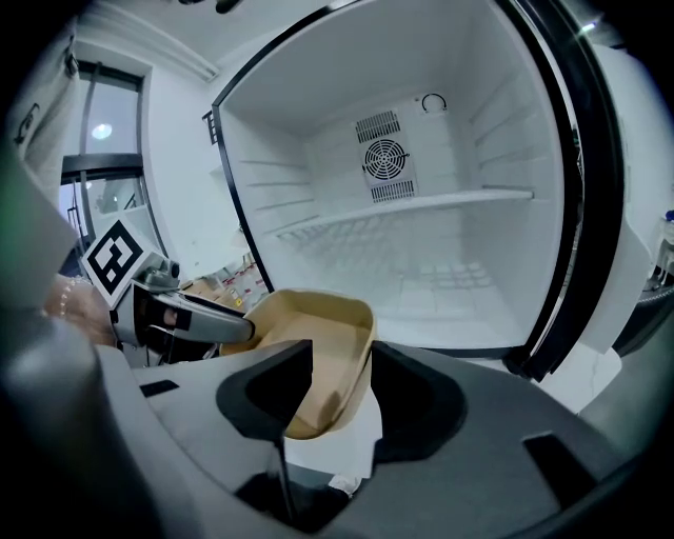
the camera and the shelf located at x=422, y=205 less than 300mm apart? Yes or no?
Answer:
Yes.
What's the depth to the mini fridge located at x=453, y=263?
Answer:
Approximately 305mm.
I want to know how far the round fan vent located at x=384, y=160 is from the camera.
Answer:
Approximately 270mm.
Depth order question: does the surface at x=216, y=293 come after the surface at x=337, y=246 going away from the camera? Yes or no?
Answer:
Yes.
Depth of the surface at x=409, y=173 from the viewer?
Answer:
Approximately 271mm.
Is the surface at x=455, y=215 nearer the camera than the surface at x=418, y=239, or is it the reverse?
Answer:
The surface at x=455, y=215.
Can you tell how far the surface at x=430, y=211 is from the camera?
Answer:
Approximately 288mm.
